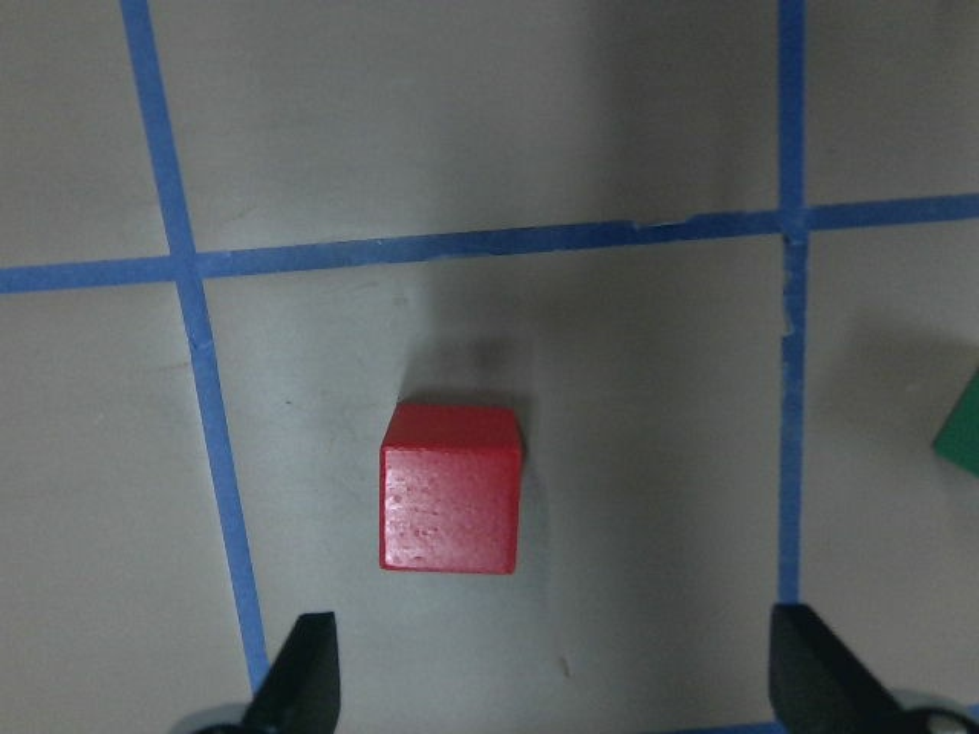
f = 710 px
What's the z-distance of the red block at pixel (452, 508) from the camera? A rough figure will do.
Approximately 24 cm.
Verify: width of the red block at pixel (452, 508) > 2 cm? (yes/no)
Yes.
